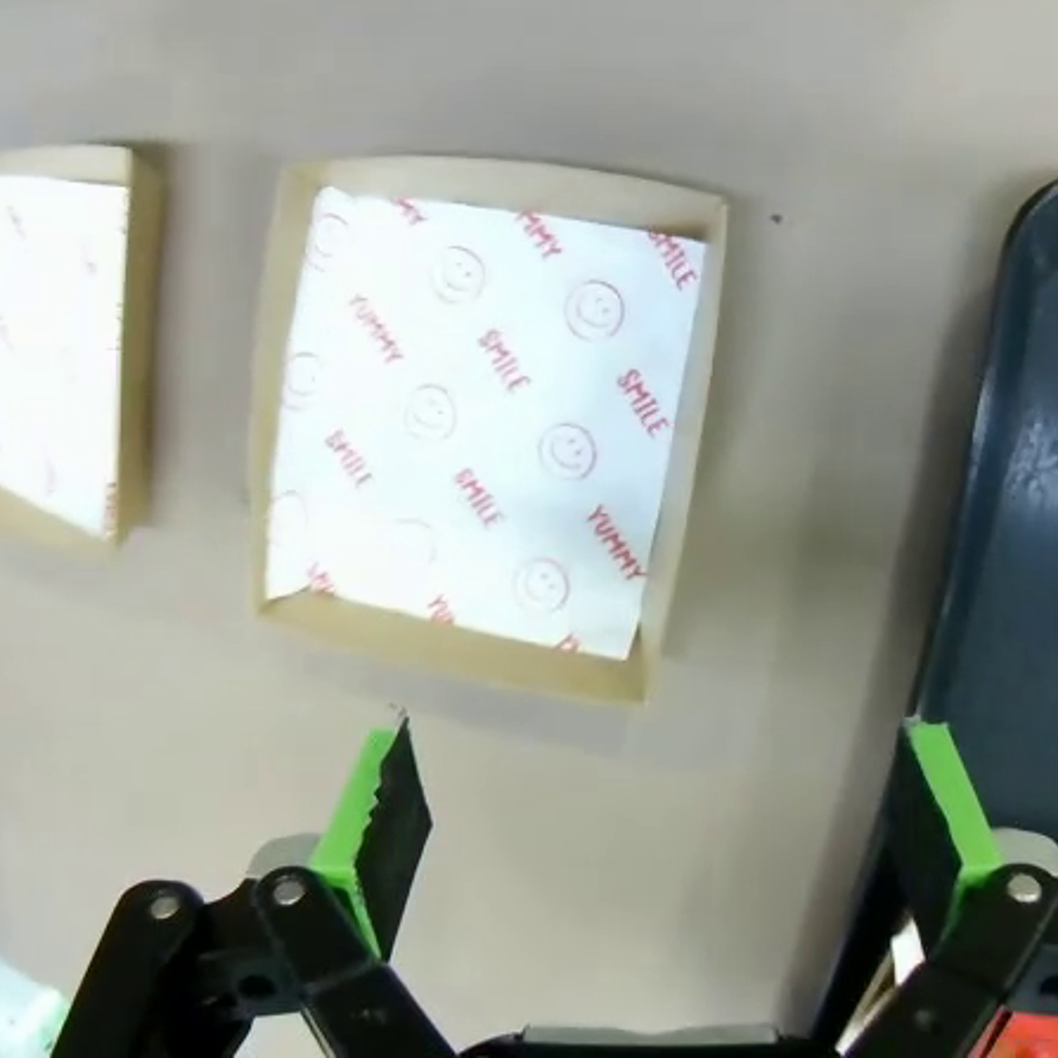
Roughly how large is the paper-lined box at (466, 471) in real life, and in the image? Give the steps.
Real span ~ 15.7 cm
Edge pixels: (438, 668), (511, 162)
Apparent span = sqrt((511 - 438)**2 + (668 - 162)**2) = 511 px
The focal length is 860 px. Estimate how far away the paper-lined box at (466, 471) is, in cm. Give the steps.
Distance from the camera = focal length * real span / apparent span = 860 * 15.7 / 511 = 26.4 cm
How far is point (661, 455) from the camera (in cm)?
25.5
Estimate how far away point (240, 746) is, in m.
0.307
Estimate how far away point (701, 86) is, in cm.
23.1
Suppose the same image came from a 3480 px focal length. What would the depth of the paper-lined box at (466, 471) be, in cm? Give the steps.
Distance from the camera = focal length * real span / apparent span = 3480 * 15.7 / 511 = 106.9 cm
